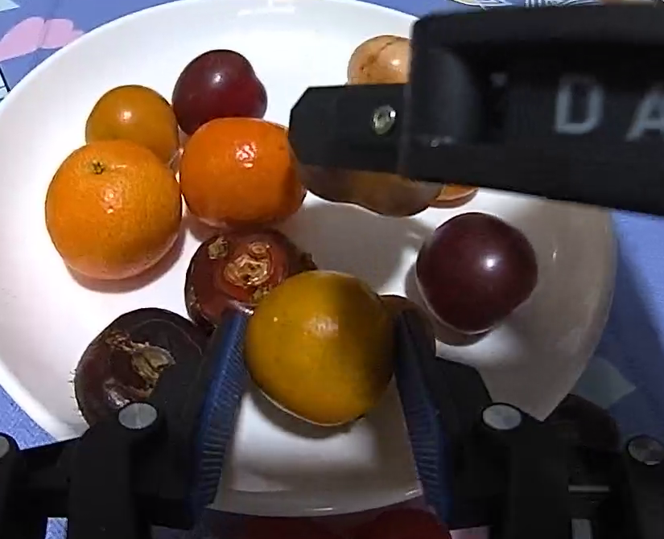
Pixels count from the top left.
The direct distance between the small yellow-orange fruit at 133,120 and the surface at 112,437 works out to 128 mm.
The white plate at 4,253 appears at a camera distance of 145 mm.
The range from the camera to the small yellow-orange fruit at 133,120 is 165 mm.
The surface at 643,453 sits 68 mm from the camera.
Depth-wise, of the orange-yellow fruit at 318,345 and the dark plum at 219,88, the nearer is the orange-yellow fruit.
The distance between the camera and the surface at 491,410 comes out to 82 mm.
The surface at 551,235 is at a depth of 185 mm.
